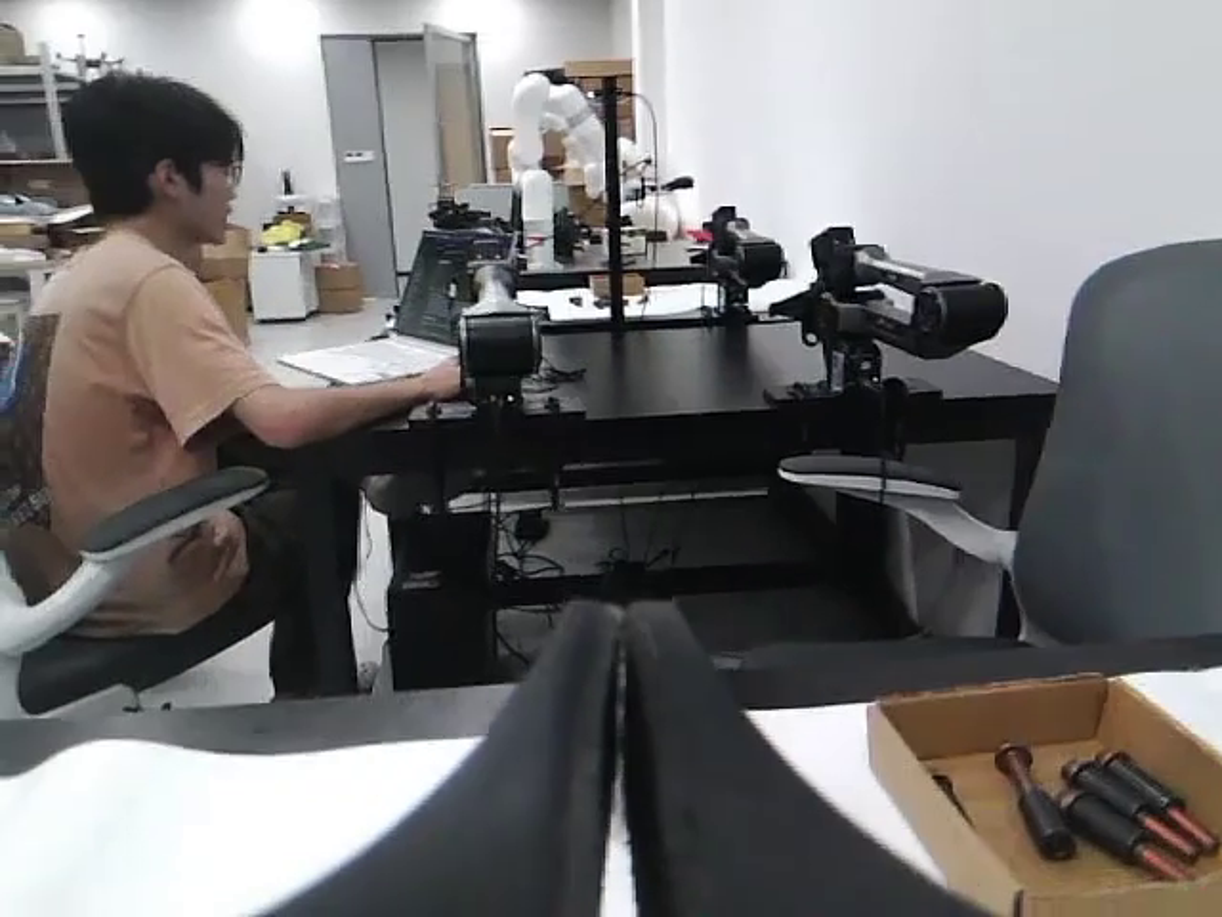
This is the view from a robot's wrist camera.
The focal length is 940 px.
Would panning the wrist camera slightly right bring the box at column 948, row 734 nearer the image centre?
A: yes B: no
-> A
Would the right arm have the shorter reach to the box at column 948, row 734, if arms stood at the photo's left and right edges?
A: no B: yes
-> B
